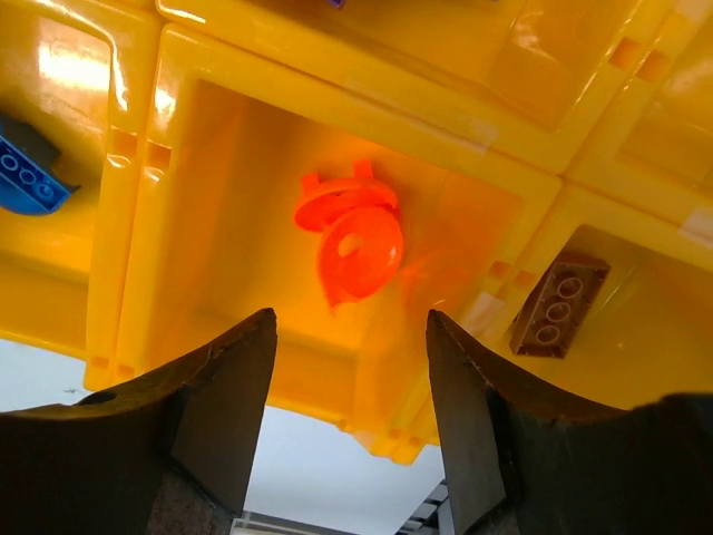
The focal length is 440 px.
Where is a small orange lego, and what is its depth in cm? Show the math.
Location: (352, 211)
Opposite edges: (333, 179), (378, 290)
Apparent span = sqrt((378 - 333)**2 + (290 - 179)**2) = 120 px
Actual span ~ 5.8 cm
Distance = focal length * actual span / apparent span = 440 * 5.8 / 120 = 21.3 cm
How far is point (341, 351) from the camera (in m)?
0.258
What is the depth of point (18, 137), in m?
0.179
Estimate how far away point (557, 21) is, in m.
0.145
